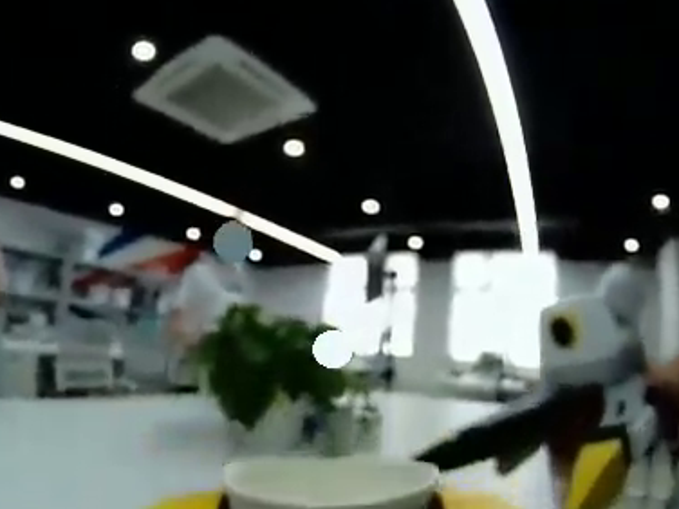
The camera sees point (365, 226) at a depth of 5.63 meters.
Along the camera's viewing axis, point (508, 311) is 5.06 meters out.
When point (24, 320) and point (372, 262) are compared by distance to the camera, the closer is point (372, 262).
